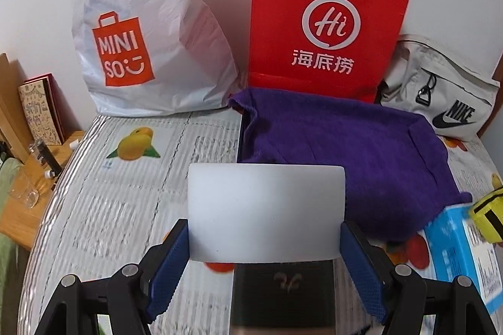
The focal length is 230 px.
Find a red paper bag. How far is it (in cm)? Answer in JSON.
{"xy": [327, 15], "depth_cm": 26.9}
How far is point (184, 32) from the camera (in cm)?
22.3
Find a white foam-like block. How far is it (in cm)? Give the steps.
Location: (247, 212)
Edge pixels: (265, 262), (266, 164)
Apparent size = √((266 - 265)² + (262 - 164)²) = 98 px
Actual size ≈ 4.7 cm
Distance = focal length × actual size / apparent size = 230 × 4.7 / 98 = 11.0 cm
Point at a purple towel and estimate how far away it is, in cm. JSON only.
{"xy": [393, 157], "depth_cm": 33.7}
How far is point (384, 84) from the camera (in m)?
0.387
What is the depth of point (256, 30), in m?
0.298
